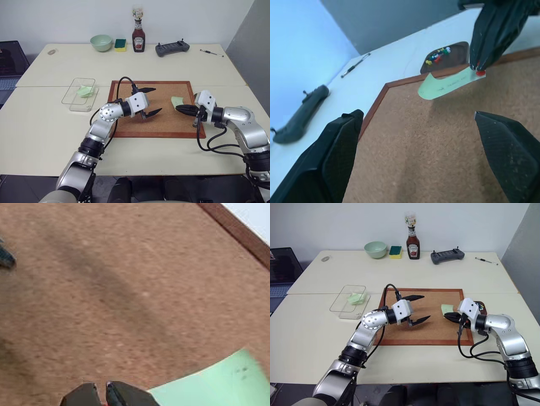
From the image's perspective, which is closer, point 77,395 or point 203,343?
point 77,395

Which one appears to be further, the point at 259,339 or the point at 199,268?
the point at 199,268

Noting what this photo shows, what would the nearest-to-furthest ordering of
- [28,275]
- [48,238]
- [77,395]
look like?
[77,395], [28,275], [48,238]

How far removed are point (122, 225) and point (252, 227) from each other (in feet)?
0.377

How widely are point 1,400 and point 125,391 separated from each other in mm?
93

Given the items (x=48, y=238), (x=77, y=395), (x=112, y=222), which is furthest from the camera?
(x=112, y=222)

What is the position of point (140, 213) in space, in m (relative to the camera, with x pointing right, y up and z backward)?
(0.003, 0.062, -0.297)

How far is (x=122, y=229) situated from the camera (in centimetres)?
27.6

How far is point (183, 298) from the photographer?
9.52 inches

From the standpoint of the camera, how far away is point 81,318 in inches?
8.21

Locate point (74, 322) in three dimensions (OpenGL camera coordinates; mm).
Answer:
(-31, -9, -205)

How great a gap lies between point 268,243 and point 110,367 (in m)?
0.191

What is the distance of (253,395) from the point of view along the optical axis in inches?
6.47

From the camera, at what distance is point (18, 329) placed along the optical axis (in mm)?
191

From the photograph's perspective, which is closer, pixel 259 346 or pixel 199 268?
pixel 259 346

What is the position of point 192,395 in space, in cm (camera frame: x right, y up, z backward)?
(2.1, -3.4, -15.5)

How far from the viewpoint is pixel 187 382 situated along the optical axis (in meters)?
0.158

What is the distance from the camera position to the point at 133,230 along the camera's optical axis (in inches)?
10.95

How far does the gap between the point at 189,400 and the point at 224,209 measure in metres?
0.207

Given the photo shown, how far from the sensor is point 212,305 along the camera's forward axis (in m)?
0.245

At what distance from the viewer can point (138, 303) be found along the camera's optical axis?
228 mm

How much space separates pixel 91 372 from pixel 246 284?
12.6 cm

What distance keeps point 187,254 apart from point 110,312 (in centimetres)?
8.1
